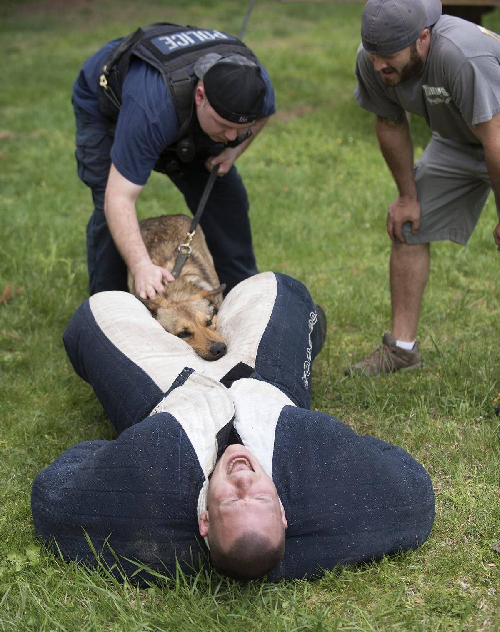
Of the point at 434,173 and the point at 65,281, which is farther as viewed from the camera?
the point at 65,281

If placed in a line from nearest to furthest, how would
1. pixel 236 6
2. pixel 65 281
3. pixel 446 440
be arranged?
pixel 446 440
pixel 65 281
pixel 236 6

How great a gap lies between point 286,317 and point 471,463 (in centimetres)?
130

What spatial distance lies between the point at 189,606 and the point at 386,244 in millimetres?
4878

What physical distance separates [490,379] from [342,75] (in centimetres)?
1023

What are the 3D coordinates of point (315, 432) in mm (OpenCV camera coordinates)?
(297, 533, 3062)

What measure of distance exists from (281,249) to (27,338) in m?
2.70

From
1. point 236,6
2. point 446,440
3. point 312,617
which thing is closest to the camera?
point 312,617

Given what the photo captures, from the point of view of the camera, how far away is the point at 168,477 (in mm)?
2889

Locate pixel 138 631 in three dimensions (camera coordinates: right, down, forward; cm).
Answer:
(-44, 124, 264)

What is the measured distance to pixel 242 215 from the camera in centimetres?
570

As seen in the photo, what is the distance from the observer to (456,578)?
116 inches

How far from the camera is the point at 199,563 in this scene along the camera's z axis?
9.50 feet

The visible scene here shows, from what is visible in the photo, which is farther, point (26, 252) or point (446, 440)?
point (26, 252)

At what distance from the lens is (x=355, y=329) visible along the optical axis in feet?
17.7

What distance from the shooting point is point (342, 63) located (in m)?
13.8

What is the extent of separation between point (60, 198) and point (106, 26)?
12.1m

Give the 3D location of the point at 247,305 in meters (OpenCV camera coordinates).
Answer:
(-0.01, -0.06, 4.02)

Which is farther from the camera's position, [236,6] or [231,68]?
[236,6]

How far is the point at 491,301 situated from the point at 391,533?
10.5 ft

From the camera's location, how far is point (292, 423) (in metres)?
3.07

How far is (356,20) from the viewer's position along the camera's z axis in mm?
18469

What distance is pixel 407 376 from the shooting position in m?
4.64
